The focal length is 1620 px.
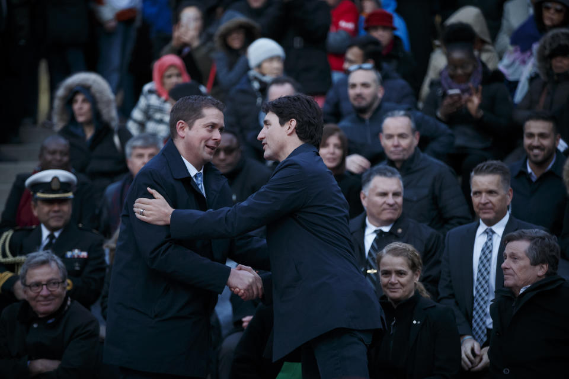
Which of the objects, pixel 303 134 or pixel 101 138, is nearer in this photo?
pixel 303 134

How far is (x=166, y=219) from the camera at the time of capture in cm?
890

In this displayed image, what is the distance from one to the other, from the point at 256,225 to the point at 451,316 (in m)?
3.01

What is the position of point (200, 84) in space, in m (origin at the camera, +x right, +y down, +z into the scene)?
(-1.13, -1.41, 21.72)

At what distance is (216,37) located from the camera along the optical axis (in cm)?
2089

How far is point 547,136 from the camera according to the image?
48.2 feet

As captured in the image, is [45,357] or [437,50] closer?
[45,357]

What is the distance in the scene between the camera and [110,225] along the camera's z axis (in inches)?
639

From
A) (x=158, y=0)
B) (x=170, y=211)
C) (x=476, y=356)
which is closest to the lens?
(x=170, y=211)

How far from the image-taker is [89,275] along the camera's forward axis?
47.0 ft

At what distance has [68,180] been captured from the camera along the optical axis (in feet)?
50.4

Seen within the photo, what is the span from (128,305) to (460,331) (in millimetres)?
3976

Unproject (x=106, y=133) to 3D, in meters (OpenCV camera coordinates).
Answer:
(-2.11, -0.66, 19.14)

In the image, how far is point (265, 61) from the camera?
19.1 metres

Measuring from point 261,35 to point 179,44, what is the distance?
1.45 metres

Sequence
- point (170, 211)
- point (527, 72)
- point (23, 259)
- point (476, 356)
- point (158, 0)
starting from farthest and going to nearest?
point (158, 0), point (527, 72), point (23, 259), point (476, 356), point (170, 211)

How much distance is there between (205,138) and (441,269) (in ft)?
13.5

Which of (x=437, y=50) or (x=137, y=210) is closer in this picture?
(x=137, y=210)

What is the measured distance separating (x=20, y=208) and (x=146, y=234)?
7.64m

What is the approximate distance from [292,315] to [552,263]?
3171 mm

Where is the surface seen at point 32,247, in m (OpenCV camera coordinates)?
(-2.31, 0.53, 14.80)

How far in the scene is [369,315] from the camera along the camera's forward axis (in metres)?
8.57

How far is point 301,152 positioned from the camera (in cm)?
903
